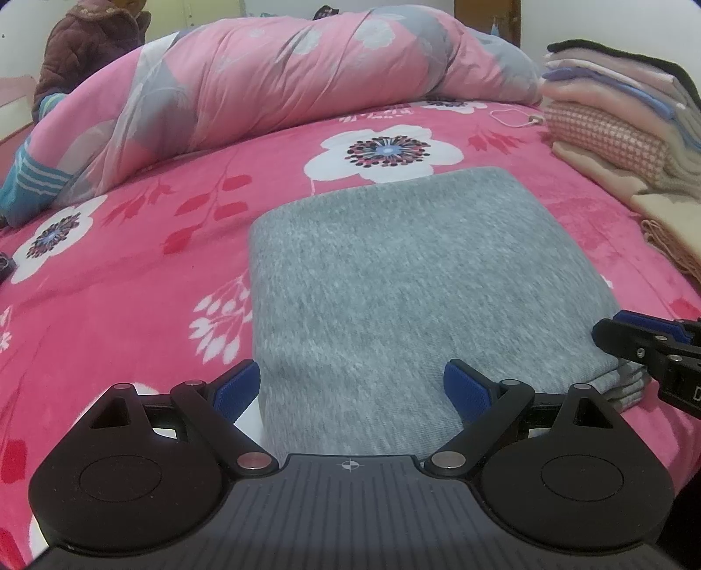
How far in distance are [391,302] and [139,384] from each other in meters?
0.181

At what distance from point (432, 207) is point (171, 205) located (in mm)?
363

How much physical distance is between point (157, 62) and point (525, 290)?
26.58 inches

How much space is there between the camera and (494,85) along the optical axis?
2.356 feet

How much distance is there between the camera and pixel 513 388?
0.091 meters

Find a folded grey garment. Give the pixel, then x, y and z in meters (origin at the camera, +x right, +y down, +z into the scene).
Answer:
[394,281], at (0.025, -0.006, 0.190)

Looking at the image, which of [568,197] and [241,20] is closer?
[568,197]

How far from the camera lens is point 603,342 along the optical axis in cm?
13.9

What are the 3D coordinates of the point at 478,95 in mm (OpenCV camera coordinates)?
(345, -535, 739)

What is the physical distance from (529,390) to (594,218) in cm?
35.0

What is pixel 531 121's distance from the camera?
0.627 m

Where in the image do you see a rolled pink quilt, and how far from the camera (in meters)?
(285, 88), 0.521 meters

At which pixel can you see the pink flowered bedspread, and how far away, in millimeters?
(132, 263), 304 millimeters

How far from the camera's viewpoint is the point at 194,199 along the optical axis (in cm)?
41.0

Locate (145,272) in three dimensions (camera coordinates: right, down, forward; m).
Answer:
(-0.210, -0.018, 0.288)

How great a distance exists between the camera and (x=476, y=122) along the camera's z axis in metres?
0.597

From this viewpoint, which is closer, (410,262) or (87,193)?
(410,262)

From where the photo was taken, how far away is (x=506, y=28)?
4.563 feet

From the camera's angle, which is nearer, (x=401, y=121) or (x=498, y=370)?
(x=498, y=370)

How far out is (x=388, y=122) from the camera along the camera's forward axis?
574 mm
